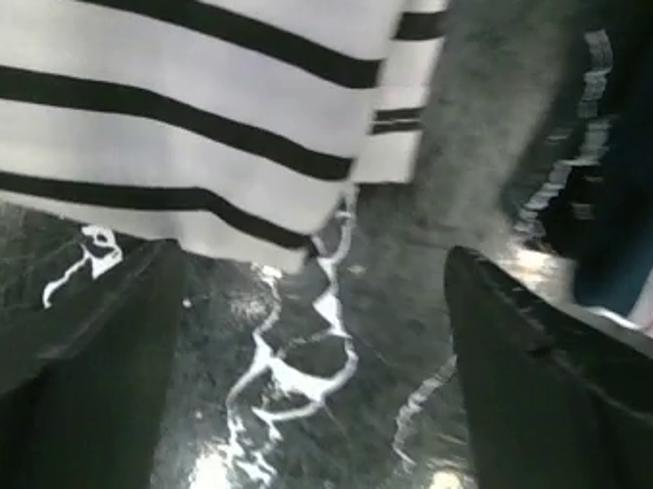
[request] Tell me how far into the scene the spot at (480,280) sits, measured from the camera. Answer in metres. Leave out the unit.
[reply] 0.12
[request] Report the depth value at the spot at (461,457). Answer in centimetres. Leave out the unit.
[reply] 21
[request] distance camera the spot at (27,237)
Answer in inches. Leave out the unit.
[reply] 6
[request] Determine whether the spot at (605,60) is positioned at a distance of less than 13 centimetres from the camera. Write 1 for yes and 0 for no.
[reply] 0
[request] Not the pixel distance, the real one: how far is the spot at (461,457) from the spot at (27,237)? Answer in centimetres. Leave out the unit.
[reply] 13
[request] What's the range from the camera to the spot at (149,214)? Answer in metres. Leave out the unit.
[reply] 0.15
